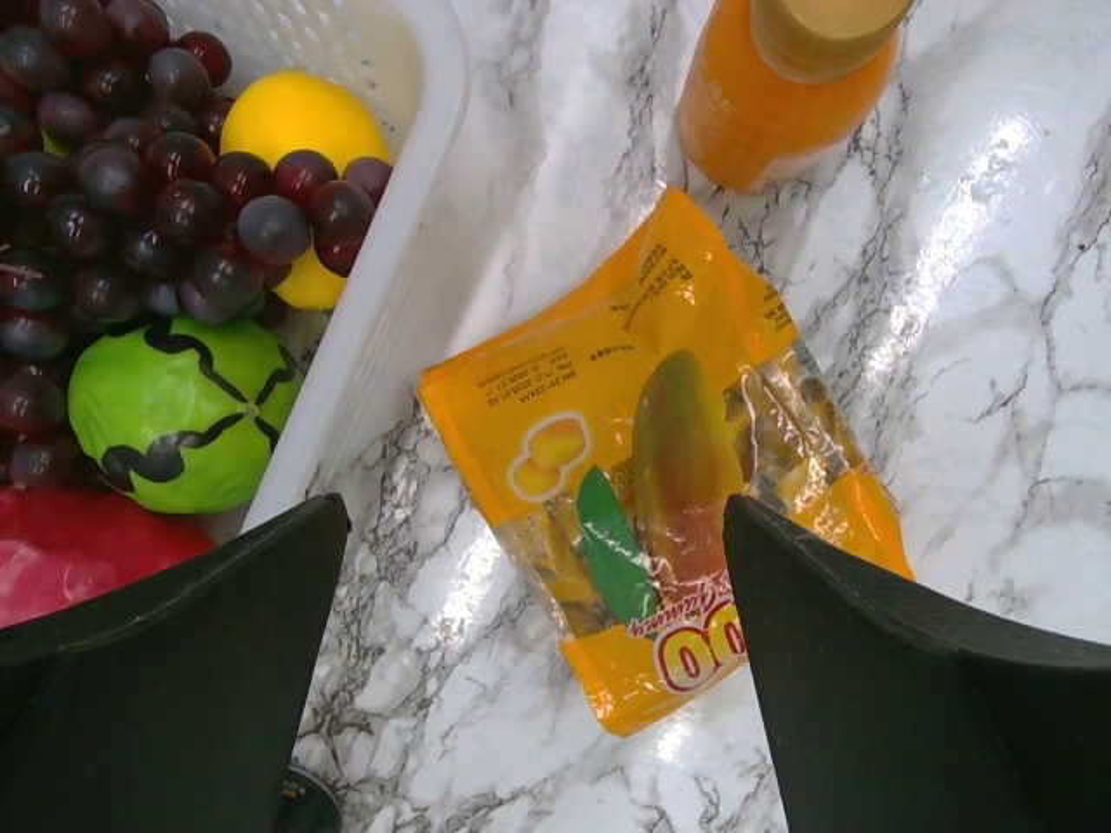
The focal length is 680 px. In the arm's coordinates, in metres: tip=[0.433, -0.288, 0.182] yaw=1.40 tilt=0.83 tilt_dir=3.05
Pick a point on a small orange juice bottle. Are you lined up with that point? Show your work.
Small orange juice bottle: pixel (788, 73)
Spot straight below the gripper: (562, 468)
Gap right in the picture ≈ 0.068 m
Gap up in the picture ≈ 0.117 m
Picture right, in the arm's axes = (cos(yaw), sin(yaw)) = (cos(1.40), sin(1.40)) = (0.170, 0.985)
Picture up, in the arm's axes = (-sin(yaw), cos(yaw)) = (-0.985, 0.170)
Move = gap right × picture right + gap up × picture up = 0.068 × (0.170, 0.985) + 0.117 × (-0.985, 0.170) = (-0.104, 0.087) m
New position = tip + move = (0.433, -0.288) + (-0.104, 0.087) = (0.329, -0.201) m
Distance to move = √((-0.104)² + 0.087²) = 0.136 m
Lined up (within 0.02 m)? 0.136 ≥ 0.02, so no
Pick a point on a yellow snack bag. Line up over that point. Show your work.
Yellow snack bag: pixel (603, 426)
Spot straight below the gripper: (562, 468)
Gap right in the picture ≈ 0.014 m
Gap up in the picture ≈ 0.015 m
Picture right, in the arm's axes = (cos(yaw), sin(yaw)) = (cos(1.40), sin(1.40)) = (0.170, 0.985)
Picture up, in the arm's axes = (-sin(yaw), cos(yaw)) = (-0.985, 0.170)
Move = gap right × picture right + gap up × picture up = 0.014 × (0.170, 0.985) + 0.015 × (-0.985, 0.170) = (-0.012, 0.016) m
New position = tip + move = (0.433, -0.288) + (-0.012, 0.016) = (0.421, -0.272) m
Distance to move = √((-0.012)² + 0.016²) = 0.02000 m
Lined up to begin with (within 0.02 m)? 0.02000 ≥ 0.02, so no
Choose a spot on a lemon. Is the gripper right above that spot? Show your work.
Lemon: pixel (290, 111)
Spot straight below the gripper: (562, 468)
Gap right in the picture ≈ -0.093 m
Gap up in the picture ≈ 0.123 m
Picture right, in the arm's axes = (cos(yaw), sin(yaw)) = (cos(1.40), sin(1.40)) = (0.170, 0.985)
Picture up, in the arm's axes = (-sin(yaw), cos(yaw)) = (-0.985, 0.170)
Move = gap right × picture right + gap up × picture up = -0.093 × (0.170, 0.985) + 0.123 × (-0.985, 0.170) = (-0.137, -0.071) m
New position = tip + move = (0.433, -0.288) + (-0.137, -0.071) = (0.296, -0.359) m
Distance to move = √((-0.137)² + (-0.071)²) = 0.154 m
Lined up (within 0.02 m)? 0.154 ≥ 0.02, so no
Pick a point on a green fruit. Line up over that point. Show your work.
Green fruit: pixel (179, 403)
Spot straight below the gripper: (562, 468)
Gap right in the picture ≈ -0.130 m
Gap up in the picture ≈ 0.023 m
Picture right, in the arm's axes = (cos(yaw), sin(yaw)) = (cos(1.40), sin(1.40)) = (0.170, 0.985)
Picture up, in the arm's axes = (-sin(yaw), cos(yaw)) = (-0.985, 0.170)
Move = gap right × picture right + gap up × picture up = -0.130 × (0.170, 0.985) + 0.023 × (-0.985, 0.170) = (-0.045, -0.124) m
New position = tip + move = (0.433, -0.288) + (-0.045, -0.124) = (0.388, -0.412) m
Distance to move = √((-0.045)² + (-0.124)²) = 0.132 m
Lined up to begin with (within 0.02 m)? 0.132 ≥ 0.02, so no
